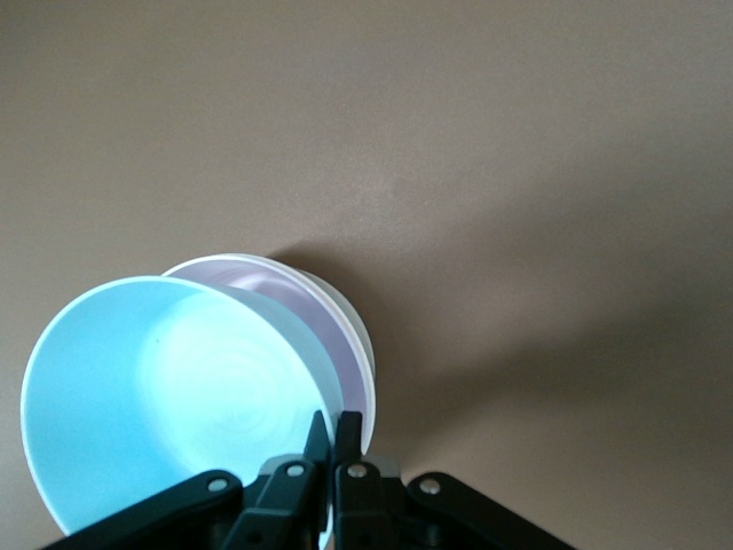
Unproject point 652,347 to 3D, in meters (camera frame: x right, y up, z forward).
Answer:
(0.124, -0.031, 0.193)

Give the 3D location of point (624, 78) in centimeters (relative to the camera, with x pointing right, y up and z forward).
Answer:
(10.7, 8.3, 18.3)

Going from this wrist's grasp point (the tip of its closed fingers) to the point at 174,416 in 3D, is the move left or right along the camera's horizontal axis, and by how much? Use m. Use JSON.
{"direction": "left", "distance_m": 0.074}

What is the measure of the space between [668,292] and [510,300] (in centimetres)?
6.6

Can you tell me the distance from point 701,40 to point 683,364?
133 millimetres

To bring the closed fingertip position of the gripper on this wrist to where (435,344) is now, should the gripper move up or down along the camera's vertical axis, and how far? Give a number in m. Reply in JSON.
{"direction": "up", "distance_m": 0.027}

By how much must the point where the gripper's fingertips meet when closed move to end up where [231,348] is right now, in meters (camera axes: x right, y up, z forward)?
(-0.047, 0.029, 0.023)

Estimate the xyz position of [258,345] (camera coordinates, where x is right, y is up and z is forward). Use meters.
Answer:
(-0.046, -0.029, 0.184)

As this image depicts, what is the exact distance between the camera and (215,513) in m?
0.103

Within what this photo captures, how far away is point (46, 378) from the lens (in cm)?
15.9

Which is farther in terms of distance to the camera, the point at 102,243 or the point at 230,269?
the point at 102,243

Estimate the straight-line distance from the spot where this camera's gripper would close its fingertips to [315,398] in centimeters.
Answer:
2.3

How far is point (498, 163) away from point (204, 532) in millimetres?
177

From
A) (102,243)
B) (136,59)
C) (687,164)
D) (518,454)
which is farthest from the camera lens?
(102,243)

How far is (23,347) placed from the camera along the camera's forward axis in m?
0.284

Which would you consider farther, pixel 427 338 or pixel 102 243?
pixel 102 243

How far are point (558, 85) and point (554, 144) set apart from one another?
0.025 m

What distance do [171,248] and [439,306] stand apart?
0.151 m

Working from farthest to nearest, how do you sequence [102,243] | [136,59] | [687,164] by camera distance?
[102,243] > [136,59] > [687,164]

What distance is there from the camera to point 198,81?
0.231 m

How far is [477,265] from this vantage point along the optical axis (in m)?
0.208

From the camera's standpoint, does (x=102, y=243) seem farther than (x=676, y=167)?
Yes

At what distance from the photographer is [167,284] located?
0.161 m

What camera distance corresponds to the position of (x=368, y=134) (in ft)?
0.698

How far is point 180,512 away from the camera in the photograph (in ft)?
0.327

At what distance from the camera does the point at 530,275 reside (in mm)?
202

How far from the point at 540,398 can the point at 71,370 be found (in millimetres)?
198
